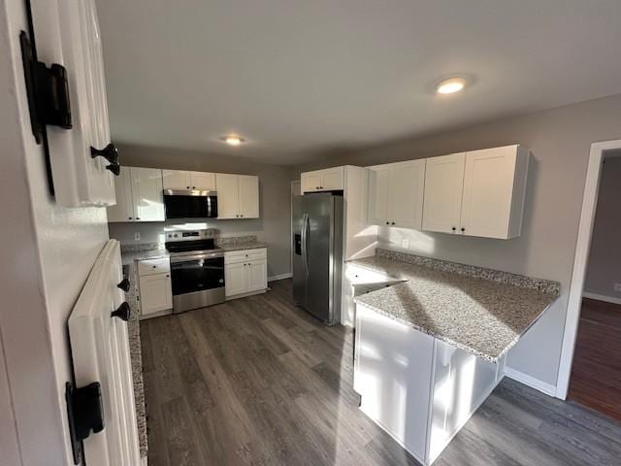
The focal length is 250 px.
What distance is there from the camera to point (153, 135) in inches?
117

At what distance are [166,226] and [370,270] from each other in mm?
3134

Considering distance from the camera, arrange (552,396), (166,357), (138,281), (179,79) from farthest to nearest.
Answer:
(138,281) > (166,357) > (552,396) > (179,79)

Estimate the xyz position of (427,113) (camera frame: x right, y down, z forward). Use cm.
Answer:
(102, -105, 220)

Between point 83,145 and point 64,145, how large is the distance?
5cm

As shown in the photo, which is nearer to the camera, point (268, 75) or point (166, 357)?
point (268, 75)

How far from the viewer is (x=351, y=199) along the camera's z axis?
10.4ft

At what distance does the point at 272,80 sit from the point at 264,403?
7.96 feet

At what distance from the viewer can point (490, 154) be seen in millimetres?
2141

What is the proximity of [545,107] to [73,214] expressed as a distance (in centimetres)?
299

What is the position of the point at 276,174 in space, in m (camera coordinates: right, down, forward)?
(-0.69, -1.17, 5.04)

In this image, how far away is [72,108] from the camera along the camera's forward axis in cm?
32

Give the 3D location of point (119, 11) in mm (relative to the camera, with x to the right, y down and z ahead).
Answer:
(-835, -971, 1102)

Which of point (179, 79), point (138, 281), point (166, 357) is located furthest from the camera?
point (138, 281)

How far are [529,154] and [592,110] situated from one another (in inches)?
17.3

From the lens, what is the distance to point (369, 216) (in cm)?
333

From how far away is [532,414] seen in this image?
1.95 meters

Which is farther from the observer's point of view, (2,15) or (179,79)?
(179,79)

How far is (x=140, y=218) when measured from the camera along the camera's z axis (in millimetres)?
3463

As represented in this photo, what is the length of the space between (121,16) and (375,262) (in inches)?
116

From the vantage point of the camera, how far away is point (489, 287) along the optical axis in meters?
2.24

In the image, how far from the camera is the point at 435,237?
112 inches
